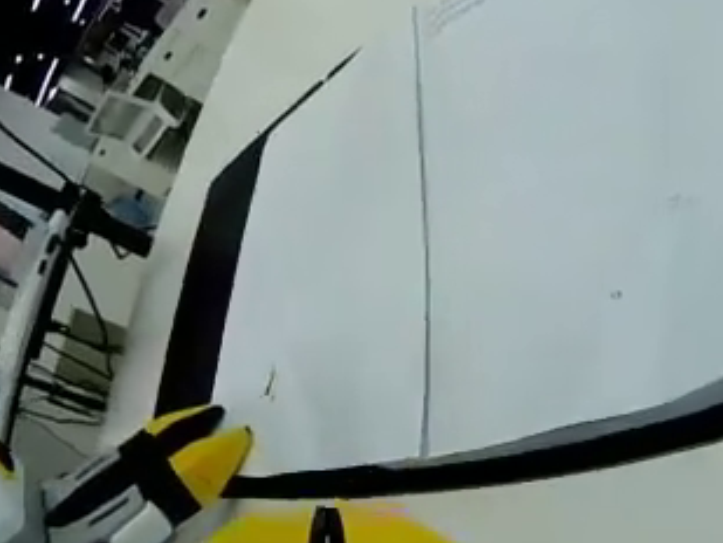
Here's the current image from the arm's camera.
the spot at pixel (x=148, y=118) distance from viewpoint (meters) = 2.9
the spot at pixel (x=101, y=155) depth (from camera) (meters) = 3.2
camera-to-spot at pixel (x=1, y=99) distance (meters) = 3.7
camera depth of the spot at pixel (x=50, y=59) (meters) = 4.6
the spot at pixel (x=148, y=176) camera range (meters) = 3.3
